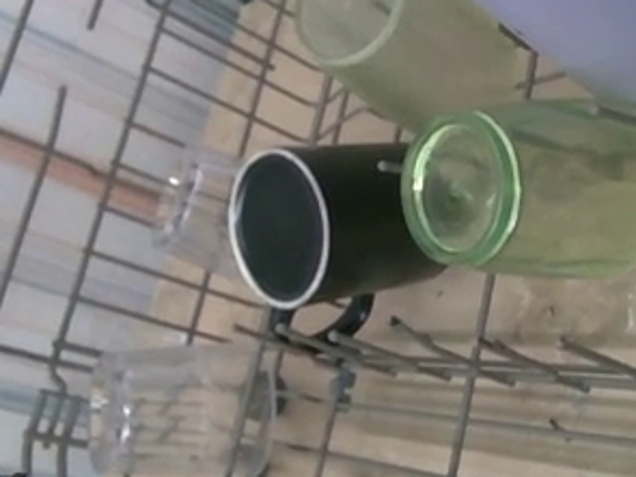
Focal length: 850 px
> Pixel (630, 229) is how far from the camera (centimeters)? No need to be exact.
35 centimeters
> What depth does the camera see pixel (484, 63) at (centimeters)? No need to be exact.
41 centimeters
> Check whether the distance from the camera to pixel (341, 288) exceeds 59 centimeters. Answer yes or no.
no
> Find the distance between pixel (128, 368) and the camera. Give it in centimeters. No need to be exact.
50 centimeters
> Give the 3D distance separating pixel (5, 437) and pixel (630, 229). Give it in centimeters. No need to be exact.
67 centimeters
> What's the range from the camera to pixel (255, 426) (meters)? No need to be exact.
0.52 meters
